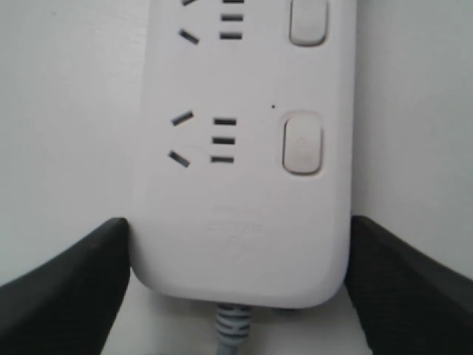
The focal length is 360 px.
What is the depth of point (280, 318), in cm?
13.4
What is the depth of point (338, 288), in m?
0.112
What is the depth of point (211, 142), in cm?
11.6
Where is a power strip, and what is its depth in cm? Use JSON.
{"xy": [240, 216], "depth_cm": 11.1}
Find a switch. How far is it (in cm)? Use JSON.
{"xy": [309, 14], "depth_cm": 12.0}
